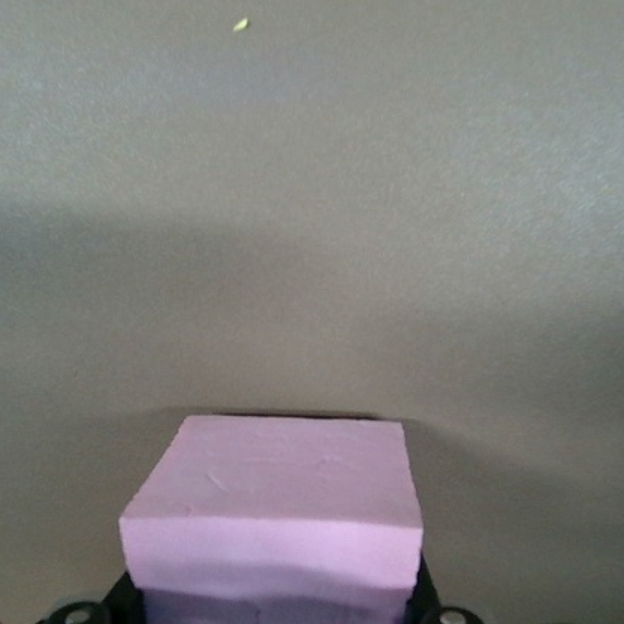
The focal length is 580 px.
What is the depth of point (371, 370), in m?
0.180
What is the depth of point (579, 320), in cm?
17.6
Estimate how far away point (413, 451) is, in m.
0.186
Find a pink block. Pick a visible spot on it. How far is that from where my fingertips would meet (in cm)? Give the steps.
Where the fingertips would meet: pixel (284, 581), depth ≈ 16.4 cm
Pink block: pixel (271, 531), depth ≈ 12.0 cm
Ahead = object depth − fingertip depth = 12.0 − 16.4 = -4.4 cm
Right of the fingertips ≈ 0.0 cm
Down from the fingertips ≈ -2.7 cm
Distance = √(ahead² + right² + down²) = √((-4.4)² + 0.0² + (-2.7)²) = 5.2 cm
